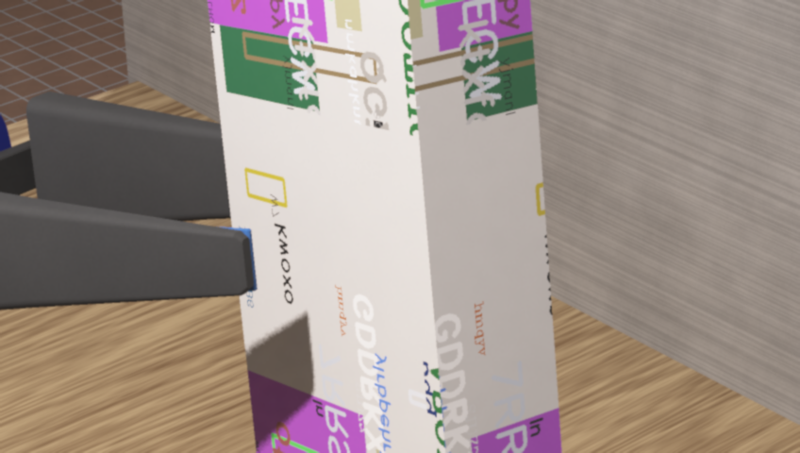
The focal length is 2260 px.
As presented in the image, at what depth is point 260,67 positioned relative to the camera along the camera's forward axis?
55.9 centimetres

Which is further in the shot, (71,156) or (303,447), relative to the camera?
(71,156)

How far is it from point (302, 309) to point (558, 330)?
2.192 ft

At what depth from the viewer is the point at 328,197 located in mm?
547

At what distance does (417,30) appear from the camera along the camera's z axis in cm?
50.6

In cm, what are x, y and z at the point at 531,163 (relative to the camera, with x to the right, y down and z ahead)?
(3.1, -1.5, 53.2)

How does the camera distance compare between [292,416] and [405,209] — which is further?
[292,416]

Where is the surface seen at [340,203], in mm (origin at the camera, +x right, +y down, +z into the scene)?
(-14, -6, 544)

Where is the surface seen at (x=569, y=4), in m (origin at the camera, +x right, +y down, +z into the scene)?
(0.088, -0.115, 1.170)

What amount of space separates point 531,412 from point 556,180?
2.248ft

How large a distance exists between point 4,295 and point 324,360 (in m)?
0.081

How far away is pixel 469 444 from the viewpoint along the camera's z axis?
1.755 ft

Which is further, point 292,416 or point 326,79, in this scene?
point 292,416

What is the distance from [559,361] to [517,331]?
664 millimetres

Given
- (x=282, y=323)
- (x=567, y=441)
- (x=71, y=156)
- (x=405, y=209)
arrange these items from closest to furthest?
(x=405, y=209)
(x=282, y=323)
(x=71, y=156)
(x=567, y=441)

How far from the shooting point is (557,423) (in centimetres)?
55.1

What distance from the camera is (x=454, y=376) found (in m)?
0.529

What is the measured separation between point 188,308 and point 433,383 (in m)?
0.740

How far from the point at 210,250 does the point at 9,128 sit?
957 mm

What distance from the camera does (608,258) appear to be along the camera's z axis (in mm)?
1212

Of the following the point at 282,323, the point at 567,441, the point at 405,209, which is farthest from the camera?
the point at 567,441

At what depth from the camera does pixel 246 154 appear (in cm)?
57.4

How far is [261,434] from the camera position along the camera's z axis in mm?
600
